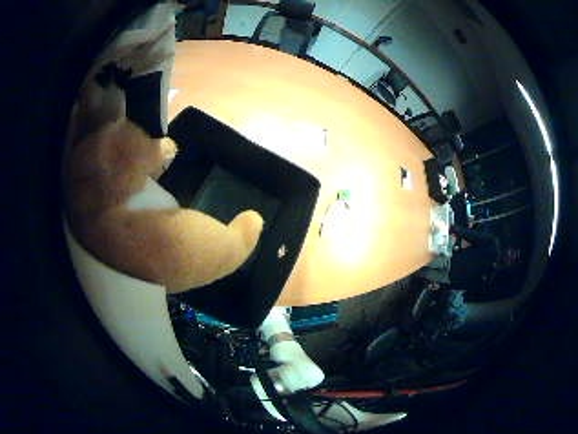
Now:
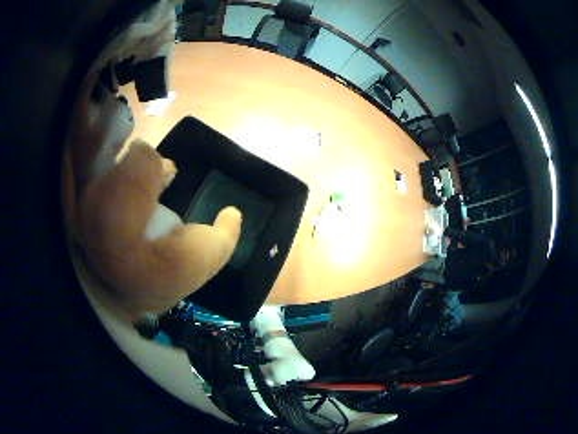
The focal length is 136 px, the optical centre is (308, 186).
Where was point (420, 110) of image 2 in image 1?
[423, 107]
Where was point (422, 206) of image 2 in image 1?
[427, 204]
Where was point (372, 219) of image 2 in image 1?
[379, 217]
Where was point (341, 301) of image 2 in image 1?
[347, 301]
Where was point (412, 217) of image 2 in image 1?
[418, 215]
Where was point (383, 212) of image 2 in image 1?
[390, 210]
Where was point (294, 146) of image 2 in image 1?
[299, 143]
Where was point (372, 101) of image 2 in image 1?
[376, 98]
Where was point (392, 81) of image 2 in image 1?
[396, 78]
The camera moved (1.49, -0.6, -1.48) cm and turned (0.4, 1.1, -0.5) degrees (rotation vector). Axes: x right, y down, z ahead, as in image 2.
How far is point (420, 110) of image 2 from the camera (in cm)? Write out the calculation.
In image 1: (423, 107)
Lens distortion: too large to triangulate
Depth ≈ 221.3 cm
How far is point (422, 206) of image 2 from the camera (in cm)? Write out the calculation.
In image 1: (427, 204)
Lens distortion: too large to triangulate
Depth ≈ 104.9 cm
